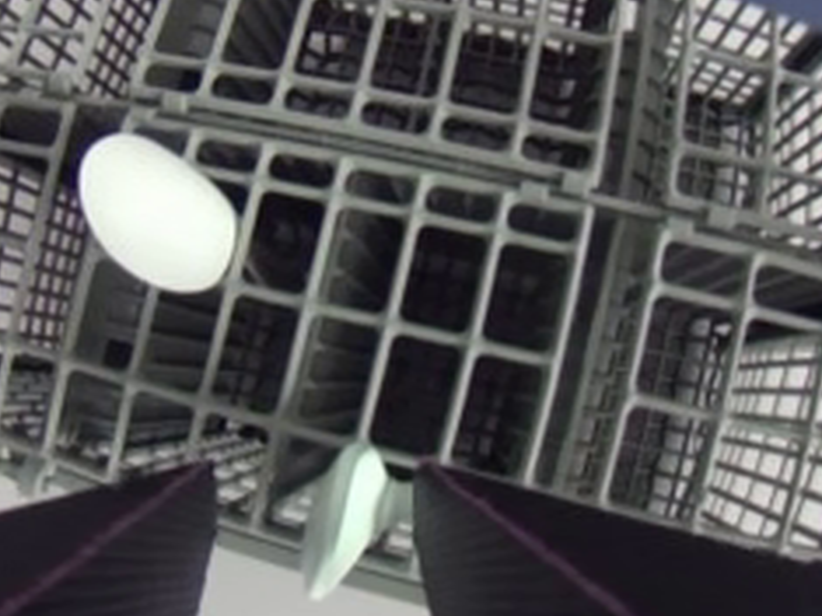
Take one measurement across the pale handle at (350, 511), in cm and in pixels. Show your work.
Physical span ~ 1.9 cm
Edge pixels: (303, 559), (389, 472)
Apparent span = sqrt((389 - 303)**2 + (559 - 472)**2) = 122 px
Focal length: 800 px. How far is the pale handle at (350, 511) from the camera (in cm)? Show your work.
Depth = focal length * physical span / apparent span = 800 * 1.9 / 122 = 12.5 cm
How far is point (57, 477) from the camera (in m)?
0.144
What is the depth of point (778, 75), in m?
0.127
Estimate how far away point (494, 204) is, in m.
0.132
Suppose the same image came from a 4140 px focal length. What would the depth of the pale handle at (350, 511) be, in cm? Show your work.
Depth = focal length * physical span / apparent span = 4140 * 1.9 / 122 = 64.5 cm
